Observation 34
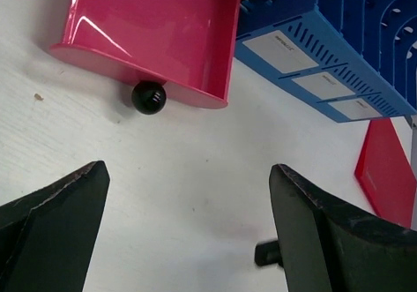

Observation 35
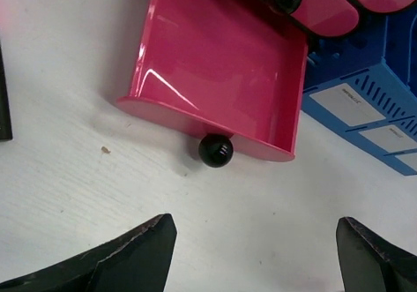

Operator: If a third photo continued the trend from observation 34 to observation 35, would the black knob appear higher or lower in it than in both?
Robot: lower
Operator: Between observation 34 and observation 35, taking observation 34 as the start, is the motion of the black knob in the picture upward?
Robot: no
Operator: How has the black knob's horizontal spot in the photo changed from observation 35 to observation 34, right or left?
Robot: left
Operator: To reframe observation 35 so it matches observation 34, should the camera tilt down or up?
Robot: down
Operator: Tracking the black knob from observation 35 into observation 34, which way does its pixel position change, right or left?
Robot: left
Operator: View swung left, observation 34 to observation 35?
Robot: yes
